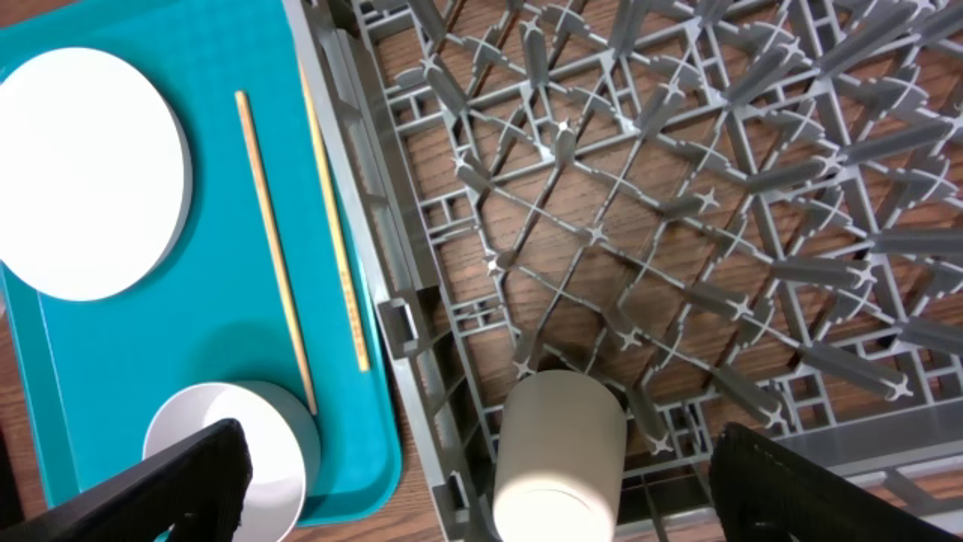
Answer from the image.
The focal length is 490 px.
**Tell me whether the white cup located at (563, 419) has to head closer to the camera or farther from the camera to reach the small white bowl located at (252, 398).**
farther

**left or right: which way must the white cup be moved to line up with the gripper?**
left

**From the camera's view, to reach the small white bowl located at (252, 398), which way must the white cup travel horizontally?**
left

